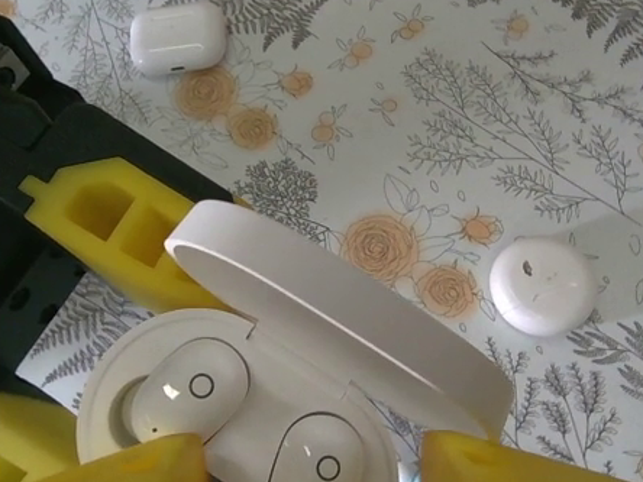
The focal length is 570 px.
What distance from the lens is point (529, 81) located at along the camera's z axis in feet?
1.080

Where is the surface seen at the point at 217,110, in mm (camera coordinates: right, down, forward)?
(-63, -79, 343)

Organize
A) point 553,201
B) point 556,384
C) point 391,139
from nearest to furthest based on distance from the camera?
point 556,384 → point 553,201 → point 391,139

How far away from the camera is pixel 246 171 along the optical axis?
32.8 cm

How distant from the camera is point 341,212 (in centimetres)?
31.3

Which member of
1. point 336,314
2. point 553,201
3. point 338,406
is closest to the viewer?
point 336,314

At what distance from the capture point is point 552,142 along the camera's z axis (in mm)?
315

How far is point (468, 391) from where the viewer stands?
7.8cm

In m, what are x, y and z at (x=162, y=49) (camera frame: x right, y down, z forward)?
(-0.096, -0.116, 0.340)

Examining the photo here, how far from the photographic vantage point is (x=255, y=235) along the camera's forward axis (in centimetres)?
7.9

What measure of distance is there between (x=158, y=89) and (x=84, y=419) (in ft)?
0.970

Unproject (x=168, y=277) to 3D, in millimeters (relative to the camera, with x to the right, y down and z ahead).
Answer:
(-29, 7, 106)

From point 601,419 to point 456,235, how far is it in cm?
11.1

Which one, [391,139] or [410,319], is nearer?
[410,319]

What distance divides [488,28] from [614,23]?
2.86 inches

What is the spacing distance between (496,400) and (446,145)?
256mm

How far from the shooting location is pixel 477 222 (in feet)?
0.998

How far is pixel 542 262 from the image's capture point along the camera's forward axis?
272mm

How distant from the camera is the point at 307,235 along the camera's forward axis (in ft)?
1.021

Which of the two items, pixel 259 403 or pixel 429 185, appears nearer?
pixel 259 403

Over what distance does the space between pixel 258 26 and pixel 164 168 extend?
28.1cm

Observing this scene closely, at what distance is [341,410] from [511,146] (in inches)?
10.11
